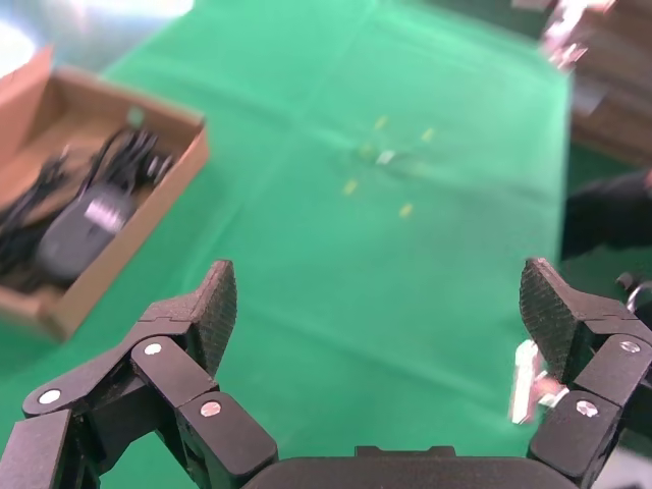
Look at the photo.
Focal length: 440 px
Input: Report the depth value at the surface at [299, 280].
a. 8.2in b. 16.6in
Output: b. 16.6in
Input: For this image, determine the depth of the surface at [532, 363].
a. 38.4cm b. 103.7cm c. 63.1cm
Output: a. 38.4cm
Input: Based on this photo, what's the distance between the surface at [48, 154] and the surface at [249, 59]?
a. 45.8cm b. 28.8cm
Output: b. 28.8cm
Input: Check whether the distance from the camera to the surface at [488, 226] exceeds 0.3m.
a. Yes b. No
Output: a. Yes
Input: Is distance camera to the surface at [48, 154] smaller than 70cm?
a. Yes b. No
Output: a. Yes
